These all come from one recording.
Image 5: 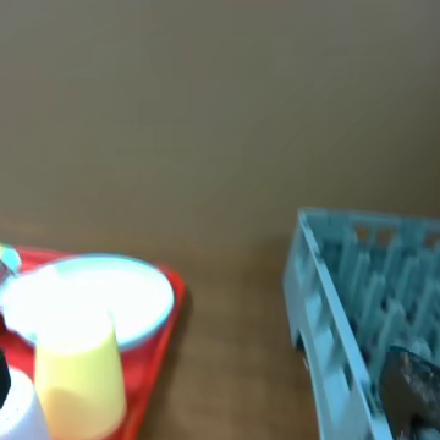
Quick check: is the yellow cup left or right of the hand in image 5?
left
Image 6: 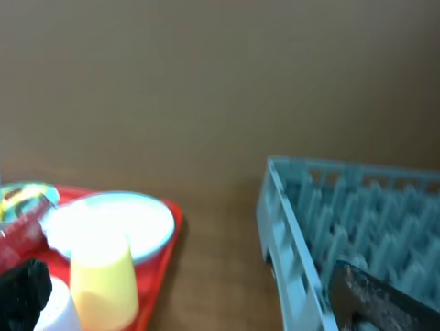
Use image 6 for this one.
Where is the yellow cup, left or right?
left
